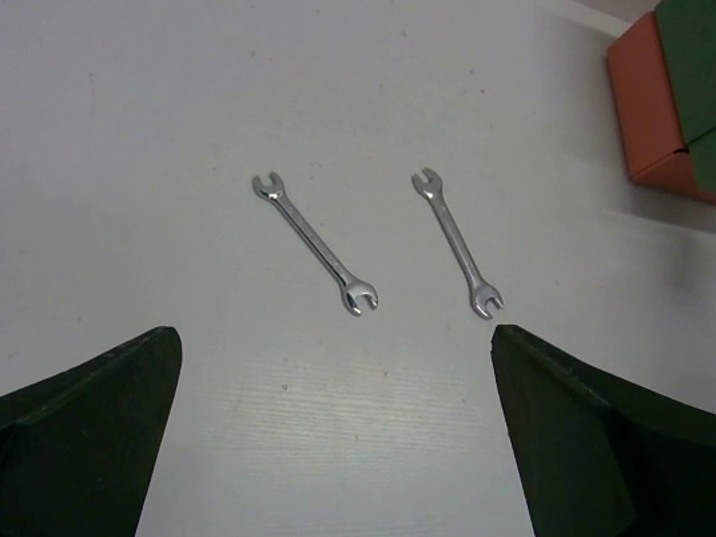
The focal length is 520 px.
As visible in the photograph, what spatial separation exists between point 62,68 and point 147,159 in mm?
89

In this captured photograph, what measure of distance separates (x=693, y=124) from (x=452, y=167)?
0.255m

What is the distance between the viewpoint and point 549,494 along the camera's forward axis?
0.107 meters

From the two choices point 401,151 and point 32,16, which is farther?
point 401,151

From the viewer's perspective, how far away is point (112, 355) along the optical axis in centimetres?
11.6

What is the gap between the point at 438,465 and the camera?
399 mm

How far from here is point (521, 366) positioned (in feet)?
0.410

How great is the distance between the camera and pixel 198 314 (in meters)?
0.362

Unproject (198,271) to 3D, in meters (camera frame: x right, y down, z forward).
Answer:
(-0.114, 0.002, 0.371)

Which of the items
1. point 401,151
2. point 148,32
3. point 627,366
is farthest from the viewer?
point 627,366

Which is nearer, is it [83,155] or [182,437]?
[182,437]

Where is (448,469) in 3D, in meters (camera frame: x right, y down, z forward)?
(0.070, 0.156, 0.401)

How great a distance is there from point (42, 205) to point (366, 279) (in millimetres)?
237

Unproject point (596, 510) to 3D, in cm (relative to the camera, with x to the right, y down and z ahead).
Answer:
(4.0, 4.1, 8.7)

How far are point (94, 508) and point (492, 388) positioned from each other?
38.3 cm

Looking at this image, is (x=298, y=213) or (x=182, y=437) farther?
(x=298, y=213)

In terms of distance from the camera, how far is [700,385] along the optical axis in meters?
0.544

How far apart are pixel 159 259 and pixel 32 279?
0.078 meters

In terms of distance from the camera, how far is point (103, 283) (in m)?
0.343

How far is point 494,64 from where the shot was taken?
56.1cm

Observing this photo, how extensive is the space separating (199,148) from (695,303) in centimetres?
54.7

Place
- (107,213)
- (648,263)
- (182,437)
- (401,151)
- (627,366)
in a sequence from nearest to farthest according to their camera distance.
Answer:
(182,437), (107,213), (401,151), (627,366), (648,263)

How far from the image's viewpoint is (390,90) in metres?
0.493
